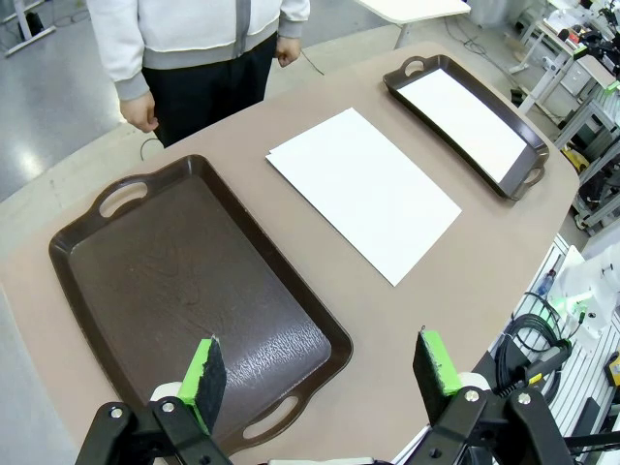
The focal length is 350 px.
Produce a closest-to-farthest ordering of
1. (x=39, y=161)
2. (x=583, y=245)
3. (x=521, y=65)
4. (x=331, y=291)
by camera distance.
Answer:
1. (x=331, y=291)
2. (x=39, y=161)
3. (x=583, y=245)
4. (x=521, y=65)

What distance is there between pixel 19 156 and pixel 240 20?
1.66 meters

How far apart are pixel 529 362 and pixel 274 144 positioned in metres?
0.71

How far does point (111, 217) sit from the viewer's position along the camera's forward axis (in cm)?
47.3

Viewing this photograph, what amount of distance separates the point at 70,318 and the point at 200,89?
538 millimetres

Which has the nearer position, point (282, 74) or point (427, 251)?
point (427, 251)

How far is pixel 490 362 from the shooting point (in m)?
0.62

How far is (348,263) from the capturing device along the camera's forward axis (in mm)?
520

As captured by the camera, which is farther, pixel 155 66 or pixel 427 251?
pixel 155 66

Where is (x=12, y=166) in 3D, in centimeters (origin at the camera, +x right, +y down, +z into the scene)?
(-161.2, -38.6, 137.3)

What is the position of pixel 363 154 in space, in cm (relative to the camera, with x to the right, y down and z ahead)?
(9.8, -15.1, 62.1)

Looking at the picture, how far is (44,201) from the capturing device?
1.34m

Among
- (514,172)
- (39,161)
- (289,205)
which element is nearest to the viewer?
(289,205)

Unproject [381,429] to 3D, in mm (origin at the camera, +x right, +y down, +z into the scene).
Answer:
(97, 261, 421)

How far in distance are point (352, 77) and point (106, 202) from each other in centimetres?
56.0

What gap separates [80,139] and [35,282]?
4.867 feet

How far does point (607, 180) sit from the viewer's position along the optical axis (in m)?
1.88

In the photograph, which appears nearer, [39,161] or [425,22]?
[39,161]

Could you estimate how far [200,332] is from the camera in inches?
17.03

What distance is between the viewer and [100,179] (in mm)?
1442

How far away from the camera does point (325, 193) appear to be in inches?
22.30

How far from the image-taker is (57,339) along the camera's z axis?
38.7cm

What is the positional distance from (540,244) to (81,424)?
854mm
